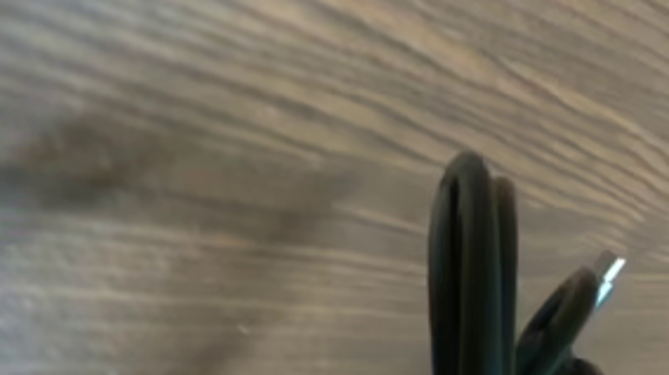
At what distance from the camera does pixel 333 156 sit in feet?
0.85

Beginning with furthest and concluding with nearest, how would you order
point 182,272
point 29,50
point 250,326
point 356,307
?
point 356,307, point 250,326, point 182,272, point 29,50

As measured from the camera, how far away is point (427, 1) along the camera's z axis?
255 mm

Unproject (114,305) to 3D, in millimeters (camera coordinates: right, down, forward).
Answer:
(-61, 34, 232)

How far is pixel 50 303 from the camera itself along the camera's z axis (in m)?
0.22

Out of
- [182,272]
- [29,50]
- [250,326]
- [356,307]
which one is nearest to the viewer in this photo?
[29,50]

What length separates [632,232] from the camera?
1.326 feet

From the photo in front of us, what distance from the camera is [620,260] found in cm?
40.8

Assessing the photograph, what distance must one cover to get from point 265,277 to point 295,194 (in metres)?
0.03

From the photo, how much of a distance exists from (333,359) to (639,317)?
24.8 centimetres

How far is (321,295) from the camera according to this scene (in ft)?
0.92

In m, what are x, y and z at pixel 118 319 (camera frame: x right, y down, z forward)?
(-0.060, 0.038, 0.235)

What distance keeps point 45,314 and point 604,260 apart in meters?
0.28

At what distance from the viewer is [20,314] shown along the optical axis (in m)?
0.22

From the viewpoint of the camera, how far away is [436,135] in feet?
0.93

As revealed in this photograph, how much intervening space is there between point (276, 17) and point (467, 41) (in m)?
0.08

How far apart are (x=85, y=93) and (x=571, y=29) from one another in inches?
7.50

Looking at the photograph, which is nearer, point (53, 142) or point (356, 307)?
point (53, 142)

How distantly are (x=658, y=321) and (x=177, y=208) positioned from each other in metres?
0.36

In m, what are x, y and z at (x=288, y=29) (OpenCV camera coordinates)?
(-0.012, -0.045, 0.229)

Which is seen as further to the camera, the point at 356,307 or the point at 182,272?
the point at 356,307

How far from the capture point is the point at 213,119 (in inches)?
8.95

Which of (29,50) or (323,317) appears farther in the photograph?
(323,317)
